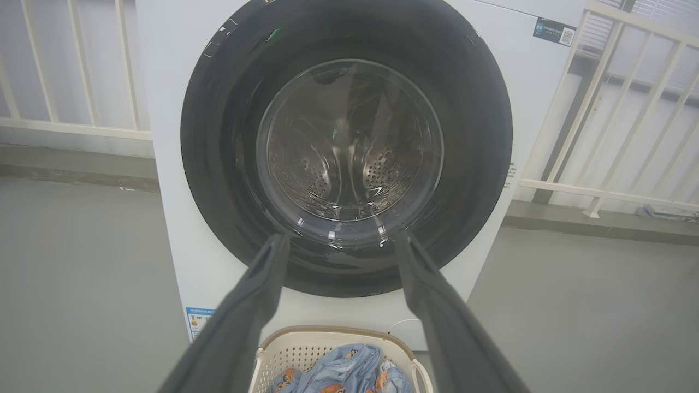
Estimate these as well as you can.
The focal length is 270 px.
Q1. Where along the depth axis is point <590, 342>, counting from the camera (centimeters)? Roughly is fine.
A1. 69cm

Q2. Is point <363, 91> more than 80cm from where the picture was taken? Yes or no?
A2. No

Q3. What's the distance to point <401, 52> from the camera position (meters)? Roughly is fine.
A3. 0.33m

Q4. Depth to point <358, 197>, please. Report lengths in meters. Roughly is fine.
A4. 0.47m

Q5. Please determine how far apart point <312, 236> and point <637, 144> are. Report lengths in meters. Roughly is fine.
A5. 1.51m

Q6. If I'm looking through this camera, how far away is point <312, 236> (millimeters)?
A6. 462mm

